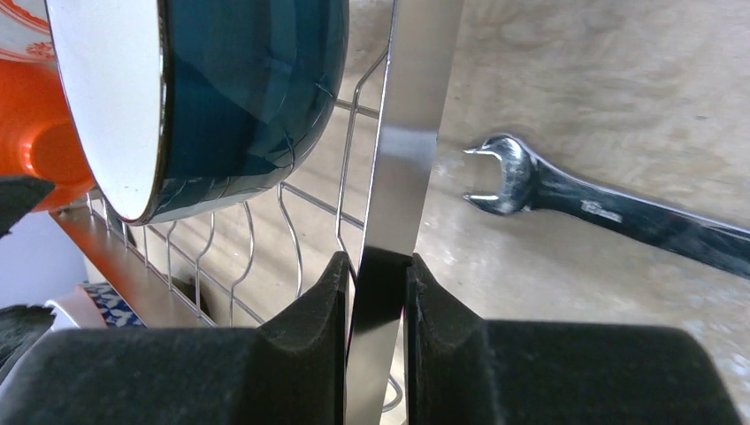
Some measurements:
Question: Looking at the image, is the wrench situated on the gripper's left or right? Tell me briefly.
Answer: I'm going with right.

Question: What's the spacing between the jaw tips and the red-and-white patterned bowl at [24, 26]? Tell me briefly.
Answer: Around 0.201 metres to the red-and-white patterned bowl.

Question: If I'm looking through this camera, how far away is the wrench? Tell me briefly.
Answer: 0.144 metres.

